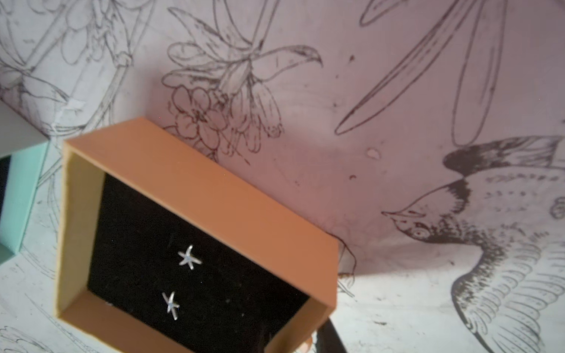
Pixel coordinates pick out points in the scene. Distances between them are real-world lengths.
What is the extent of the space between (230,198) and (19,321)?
0.231 metres

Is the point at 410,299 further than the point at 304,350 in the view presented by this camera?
No

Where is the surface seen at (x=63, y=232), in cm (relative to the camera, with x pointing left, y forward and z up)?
(7.4, 8.6, -1.8)

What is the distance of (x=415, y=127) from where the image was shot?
0.255ft

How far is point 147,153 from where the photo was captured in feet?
0.271

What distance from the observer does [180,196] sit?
0.246ft

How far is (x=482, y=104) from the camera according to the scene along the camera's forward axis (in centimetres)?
7.2

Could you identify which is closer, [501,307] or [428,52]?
[428,52]

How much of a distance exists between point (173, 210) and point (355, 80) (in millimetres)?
64

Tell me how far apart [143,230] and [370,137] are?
0.090m

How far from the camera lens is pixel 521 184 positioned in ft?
0.253

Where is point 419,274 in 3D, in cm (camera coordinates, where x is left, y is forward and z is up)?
(-5.5, 9.8, -3.7)

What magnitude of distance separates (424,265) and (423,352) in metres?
0.050

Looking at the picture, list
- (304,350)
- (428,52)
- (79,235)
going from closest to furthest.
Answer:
1. (428,52)
2. (79,235)
3. (304,350)

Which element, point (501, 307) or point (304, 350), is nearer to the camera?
point (501, 307)

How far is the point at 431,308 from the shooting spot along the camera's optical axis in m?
0.102

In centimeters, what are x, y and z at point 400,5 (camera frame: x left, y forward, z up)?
(-3.1, 6.8, 4.2)

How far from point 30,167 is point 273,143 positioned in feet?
0.388

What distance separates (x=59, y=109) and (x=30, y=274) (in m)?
0.122

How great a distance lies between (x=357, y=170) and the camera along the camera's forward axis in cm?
8.7

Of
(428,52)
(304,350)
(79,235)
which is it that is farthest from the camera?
(304,350)

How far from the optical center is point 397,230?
0.092 metres

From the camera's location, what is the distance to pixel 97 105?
101mm
